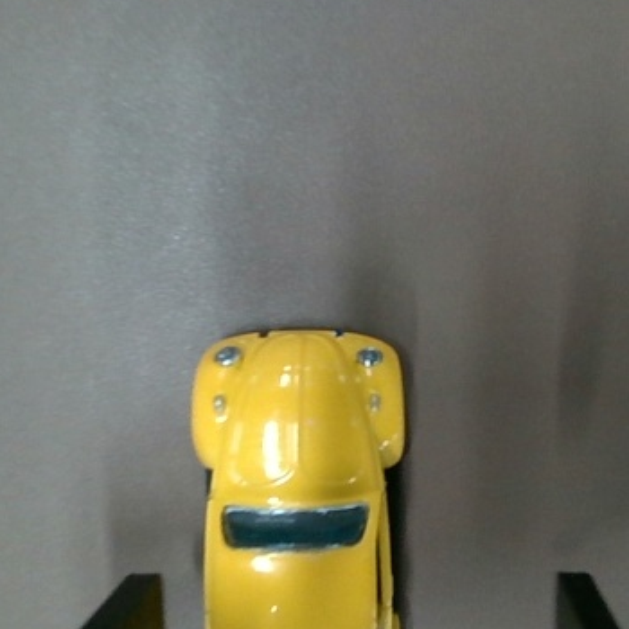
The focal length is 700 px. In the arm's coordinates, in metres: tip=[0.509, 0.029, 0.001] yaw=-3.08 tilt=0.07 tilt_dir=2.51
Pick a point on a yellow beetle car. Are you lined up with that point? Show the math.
Yellow beetle car: at (297, 408)
Spot straight below the gripper: (360, 589)
Error right in the image ≈ -0.011 m
Error up in the image ≈ 0.047 m
Image right, in the arm's axes = (cos(yaw), sin(yaw)) = (cos(-3.08), sin(-3.08)) = (-0.998, -0.062)
Image up, in the arm's axes = (-sin(yaw), cos(yaw)) = (0.062, -0.998)
Move = error right × image right + error up × image up = -0.011 × (-0.998, -0.062) + 0.047 × (0.062, -0.998) = (0.014, -0.046) m
Target = tip + move = (0.509, 0.029) + (0.014, -0.046) = (0.523, -0.017) m
Length of the move = √(0.014² + (-0.046)²) = 0.048 m
Lined up (within 0.02 m)? 0.048 ≥ 0.02, so no
